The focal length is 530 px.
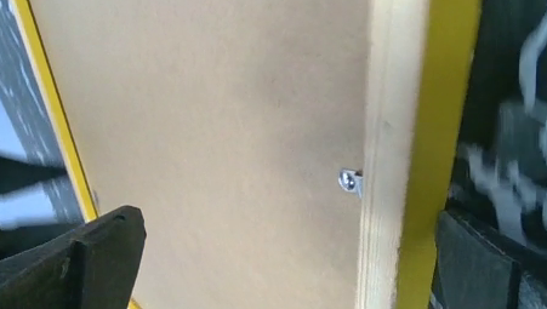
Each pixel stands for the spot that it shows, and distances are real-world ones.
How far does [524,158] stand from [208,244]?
203mm

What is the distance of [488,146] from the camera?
0.128 meters

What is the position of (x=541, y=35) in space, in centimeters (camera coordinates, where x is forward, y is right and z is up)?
(10.5, 5.6, 2.5)

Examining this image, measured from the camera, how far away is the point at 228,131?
0.225 m

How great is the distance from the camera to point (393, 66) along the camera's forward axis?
12.7cm

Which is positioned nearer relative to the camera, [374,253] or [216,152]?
[374,253]

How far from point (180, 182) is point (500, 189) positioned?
0.192 meters

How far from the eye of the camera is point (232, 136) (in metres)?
0.224

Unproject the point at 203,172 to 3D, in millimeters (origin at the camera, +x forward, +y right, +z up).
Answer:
(262, -34, -9)

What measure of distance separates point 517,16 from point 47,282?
0.107 meters

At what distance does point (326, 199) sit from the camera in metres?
0.187

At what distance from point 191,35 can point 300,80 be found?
0.067 meters

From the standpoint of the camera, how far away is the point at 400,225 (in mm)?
145

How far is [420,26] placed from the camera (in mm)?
116

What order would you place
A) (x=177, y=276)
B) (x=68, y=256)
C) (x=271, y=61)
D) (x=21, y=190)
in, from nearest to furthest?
(x=68, y=256), (x=271, y=61), (x=177, y=276), (x=21, y=190)

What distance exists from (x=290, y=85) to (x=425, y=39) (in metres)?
0.067

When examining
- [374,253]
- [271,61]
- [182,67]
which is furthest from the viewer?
[182,67]

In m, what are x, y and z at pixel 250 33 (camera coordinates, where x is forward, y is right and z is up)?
(0.185, -0.008, 0.042)

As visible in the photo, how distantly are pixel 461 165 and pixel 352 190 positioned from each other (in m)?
0.044

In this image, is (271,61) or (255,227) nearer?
(271,61)

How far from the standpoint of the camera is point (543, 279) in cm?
8.6

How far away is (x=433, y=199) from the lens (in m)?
0.141

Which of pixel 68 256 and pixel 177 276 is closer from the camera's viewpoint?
pixel 68 256
